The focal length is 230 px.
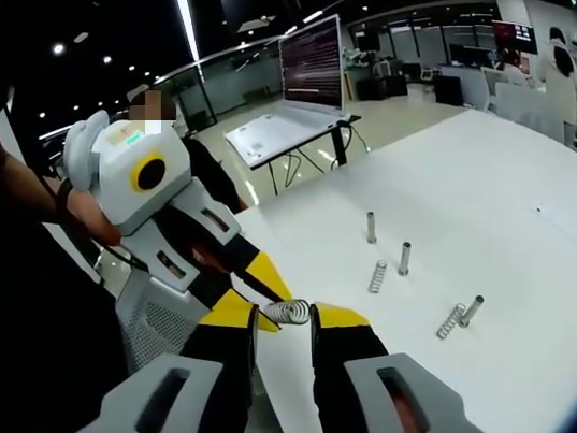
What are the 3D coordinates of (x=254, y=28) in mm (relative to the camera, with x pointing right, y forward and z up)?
(-754, 3932, 4388)

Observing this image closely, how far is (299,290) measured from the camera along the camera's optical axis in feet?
1.093

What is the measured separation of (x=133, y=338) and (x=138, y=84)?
20.751 ft

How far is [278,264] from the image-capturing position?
1.273 feet

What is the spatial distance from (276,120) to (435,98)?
450.9cm

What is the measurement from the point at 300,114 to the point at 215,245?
532mm

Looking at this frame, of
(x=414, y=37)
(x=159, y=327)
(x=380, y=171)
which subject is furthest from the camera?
(x=414, y=37)

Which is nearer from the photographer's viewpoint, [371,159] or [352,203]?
[352,203]

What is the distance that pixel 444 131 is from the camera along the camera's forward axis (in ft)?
2.032

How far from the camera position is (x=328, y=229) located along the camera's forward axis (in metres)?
0.425

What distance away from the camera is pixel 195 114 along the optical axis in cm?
501.3

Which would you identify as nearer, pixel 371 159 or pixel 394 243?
pixel 394 243

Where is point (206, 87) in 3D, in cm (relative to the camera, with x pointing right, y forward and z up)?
(-201.9, 475.8, 321.3)

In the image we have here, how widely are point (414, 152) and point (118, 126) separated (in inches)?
26.33

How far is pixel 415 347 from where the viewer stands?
208 millimetres

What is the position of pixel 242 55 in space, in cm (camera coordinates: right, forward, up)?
(-110.9, 452.4, 398.6)

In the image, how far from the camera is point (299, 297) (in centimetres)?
32.5

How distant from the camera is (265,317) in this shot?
14.6cm

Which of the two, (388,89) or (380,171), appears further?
(388,89)

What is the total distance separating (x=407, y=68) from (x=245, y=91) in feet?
13.041

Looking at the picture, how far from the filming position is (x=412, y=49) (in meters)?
3.512

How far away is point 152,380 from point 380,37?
19.803ft

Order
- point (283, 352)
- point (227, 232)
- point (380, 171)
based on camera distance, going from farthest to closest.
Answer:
point (380, 171)
point (283, 352)
point (227, 232)
